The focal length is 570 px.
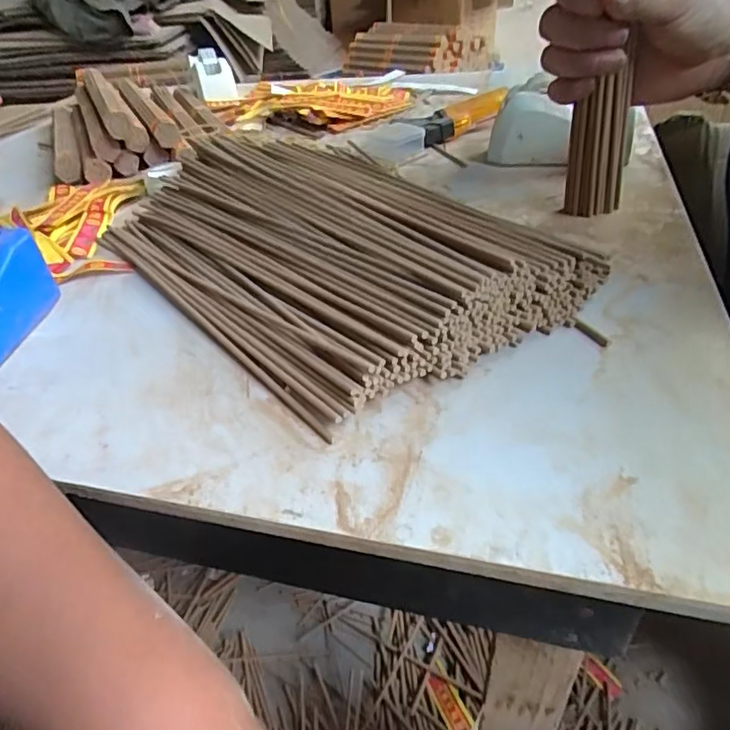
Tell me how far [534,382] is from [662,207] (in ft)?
0.741

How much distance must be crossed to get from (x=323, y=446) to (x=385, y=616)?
46.4cm

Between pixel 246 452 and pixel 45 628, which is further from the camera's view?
pixel 246 452

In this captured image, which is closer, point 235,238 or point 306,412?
point 306,412

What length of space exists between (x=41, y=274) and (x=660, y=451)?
37.5 centimetres

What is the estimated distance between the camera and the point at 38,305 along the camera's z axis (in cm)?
36.2

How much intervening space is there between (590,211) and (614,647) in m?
0.293

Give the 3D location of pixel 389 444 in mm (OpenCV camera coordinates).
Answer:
(10, 37, 256)

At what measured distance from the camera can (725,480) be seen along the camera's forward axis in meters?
0.231

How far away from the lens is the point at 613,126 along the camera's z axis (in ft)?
1.265

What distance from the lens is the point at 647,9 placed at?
13.13 inches

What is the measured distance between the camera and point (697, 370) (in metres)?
0.286

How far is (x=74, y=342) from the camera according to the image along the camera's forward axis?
344 millimetres

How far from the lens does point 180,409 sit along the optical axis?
11.17 inches

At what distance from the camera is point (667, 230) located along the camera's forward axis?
1.317 feet

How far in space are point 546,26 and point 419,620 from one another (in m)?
0.568

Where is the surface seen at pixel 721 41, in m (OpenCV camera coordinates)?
(0.209, -0.189, 0.362)

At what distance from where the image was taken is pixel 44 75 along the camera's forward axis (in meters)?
1.725

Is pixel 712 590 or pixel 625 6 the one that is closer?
pixel 712 590

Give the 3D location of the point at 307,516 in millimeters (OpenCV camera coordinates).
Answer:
(-24, 62, 227)

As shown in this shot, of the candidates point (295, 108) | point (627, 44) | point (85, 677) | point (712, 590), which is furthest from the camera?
point (295, 108)

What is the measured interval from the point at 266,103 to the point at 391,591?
2.042ft

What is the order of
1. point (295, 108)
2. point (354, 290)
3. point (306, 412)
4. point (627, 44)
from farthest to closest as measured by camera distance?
1. point (295, 108)
2. point (627, 44)
3. point (354, 290)
4. point (306, 412)
